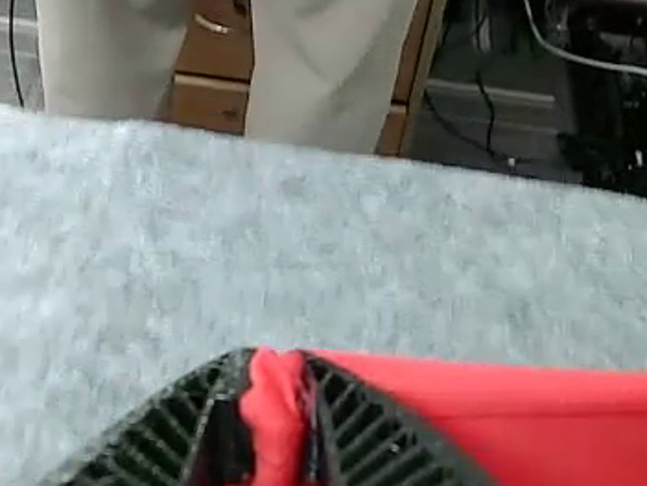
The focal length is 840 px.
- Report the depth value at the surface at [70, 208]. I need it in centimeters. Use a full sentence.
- In camera coordinates, the surface at [70, 208] has a depth of 33.4 centimeters.
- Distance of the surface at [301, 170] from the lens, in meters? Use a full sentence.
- The surface at [301, 170] sits 0.346 meters from the camera.
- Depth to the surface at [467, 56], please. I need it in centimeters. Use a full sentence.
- From where the picture was taken, the surface at [467, 56] is about 142.7 centimeters away.
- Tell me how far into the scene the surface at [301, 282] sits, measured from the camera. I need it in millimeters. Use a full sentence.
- From where the picture was taken, the surface at [301, 282] is about 313 millimeters away.
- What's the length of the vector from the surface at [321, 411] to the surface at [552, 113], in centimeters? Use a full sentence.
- The distance from the surface at [321, 411] to the surface at [552, 113] is 130.9 centimeters.
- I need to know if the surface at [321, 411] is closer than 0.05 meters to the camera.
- Nope.
